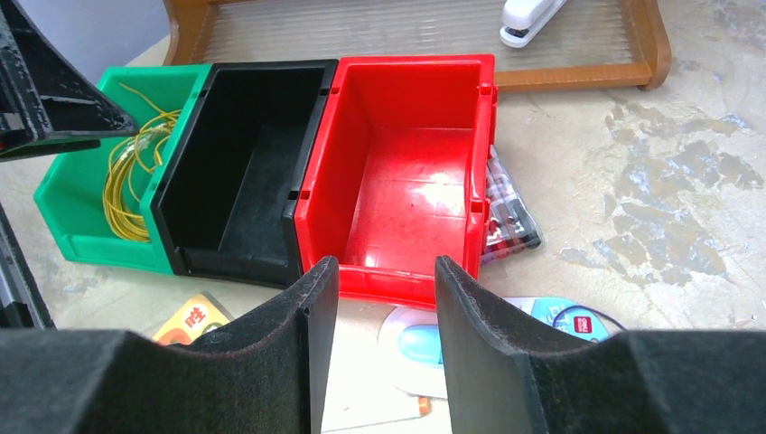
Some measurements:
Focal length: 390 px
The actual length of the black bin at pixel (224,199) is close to 17.9 cm.
